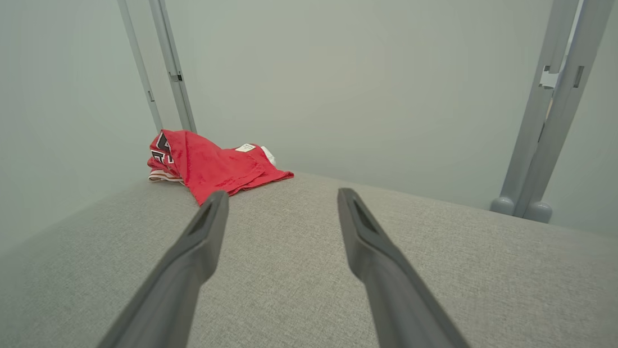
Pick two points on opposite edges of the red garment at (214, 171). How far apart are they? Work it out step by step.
Actual size ≈ 20.8 cm
Endpoints: (150, 158), (266, 183)
Size in the image = sqrt((266 - 150)^2 + (183 - 158)^2) = 119 px
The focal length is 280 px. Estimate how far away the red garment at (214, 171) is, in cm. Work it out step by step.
Distance from the camera = focal length * actual size / size in the image = 280 * 20.8 / 119 = 48.9 cm
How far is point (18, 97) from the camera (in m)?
0.626
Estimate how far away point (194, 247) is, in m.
0.081
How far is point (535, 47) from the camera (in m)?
0.449
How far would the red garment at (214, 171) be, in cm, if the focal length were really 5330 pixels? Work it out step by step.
Distance from the camera = focal length * actual size / size in the image = 5330 * 20.8 / 119 = 931.6 cm
